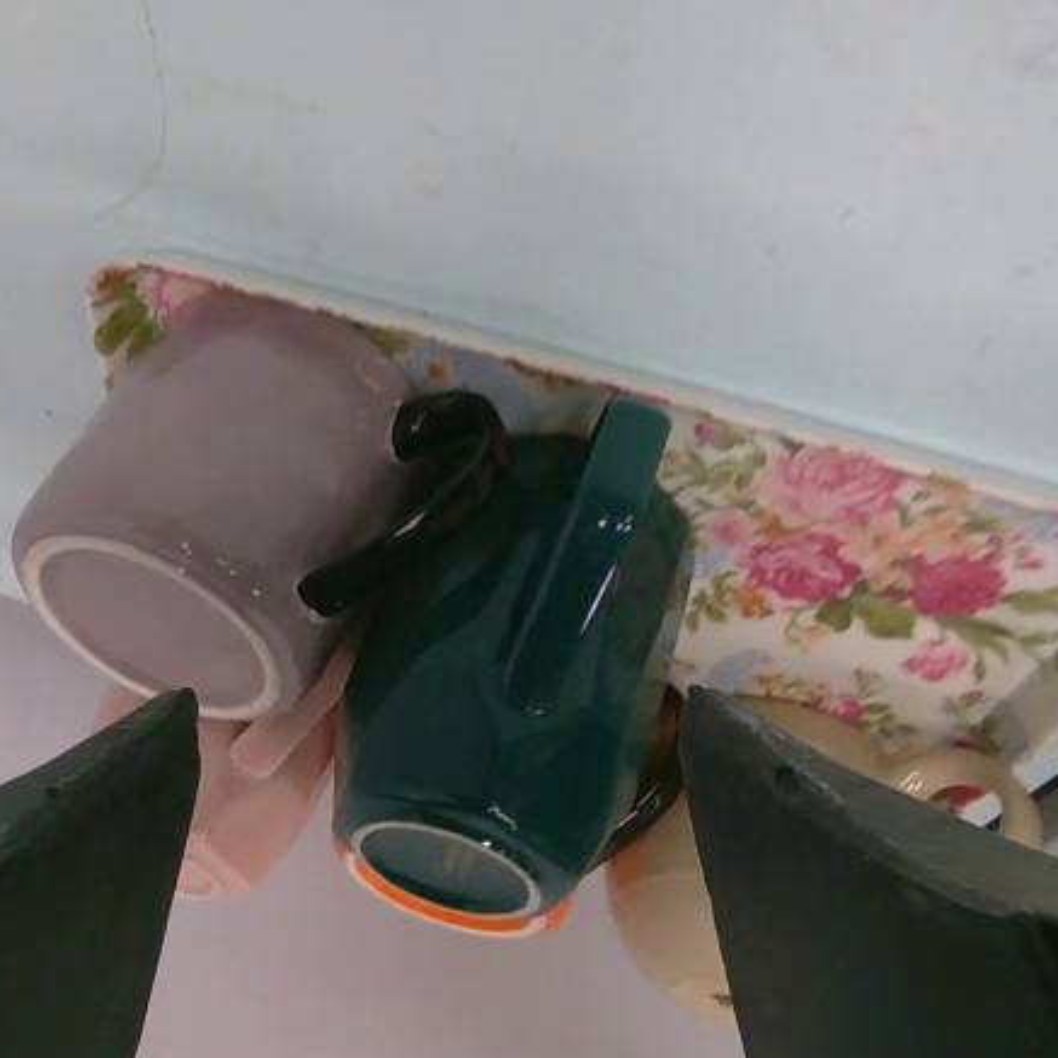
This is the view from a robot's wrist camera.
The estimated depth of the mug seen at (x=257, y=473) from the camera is 22.3 cm.
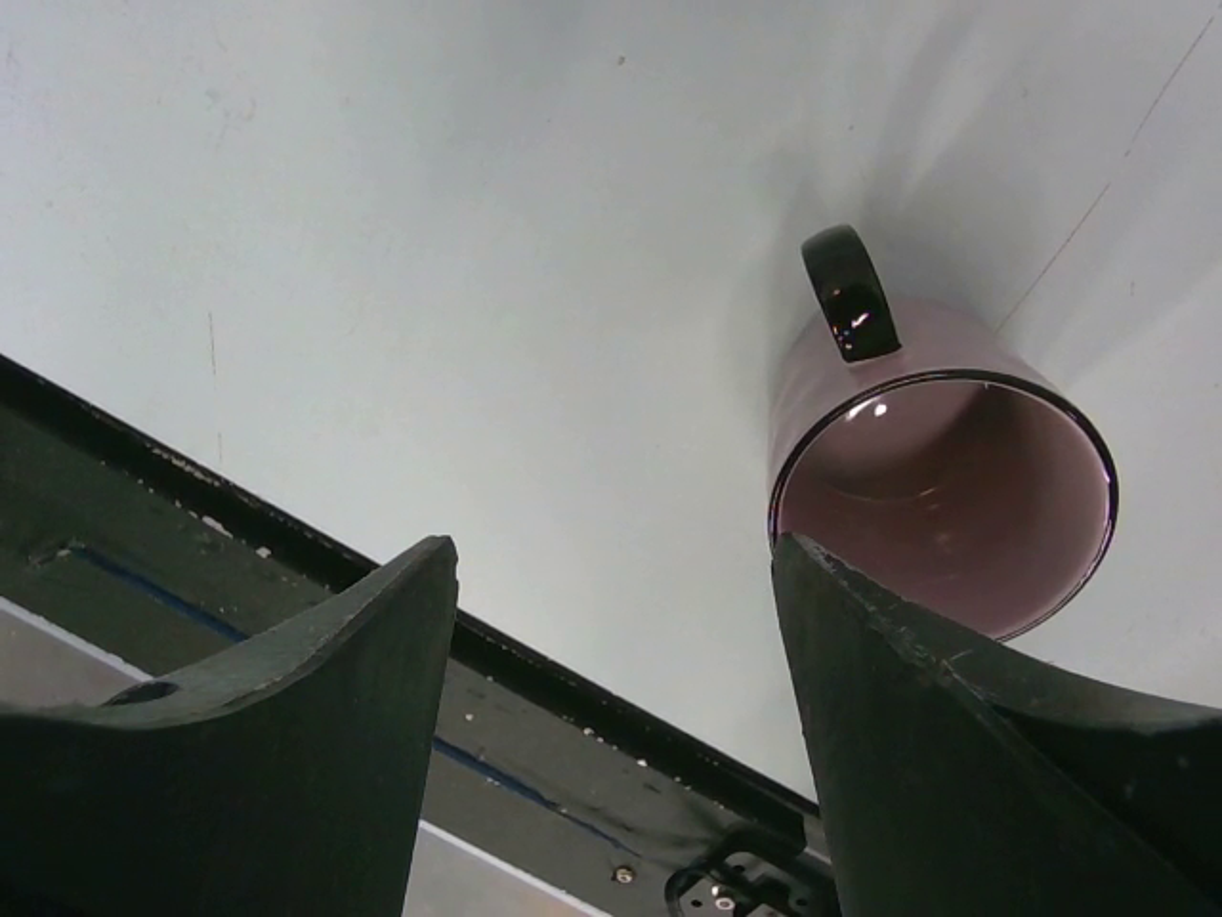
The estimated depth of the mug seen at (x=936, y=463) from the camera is 27.4 cm.
